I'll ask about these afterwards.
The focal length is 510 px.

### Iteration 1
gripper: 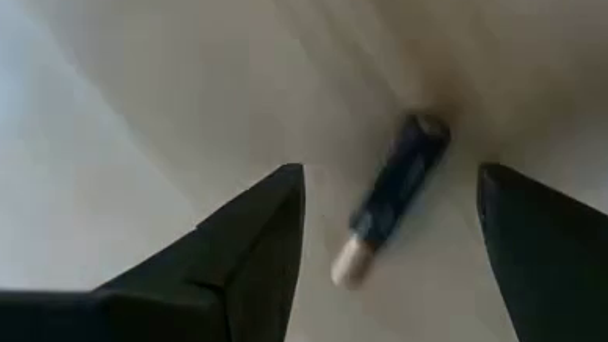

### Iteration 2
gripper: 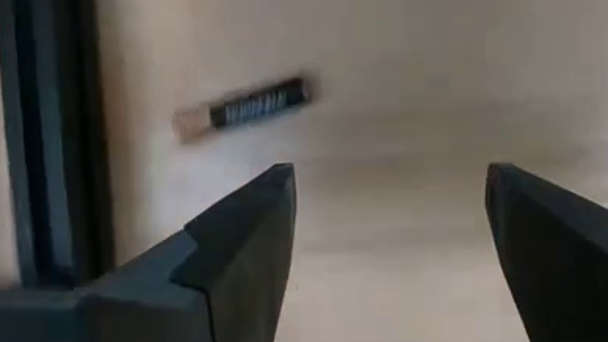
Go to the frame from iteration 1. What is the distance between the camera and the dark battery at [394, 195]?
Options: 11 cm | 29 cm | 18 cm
11 cm
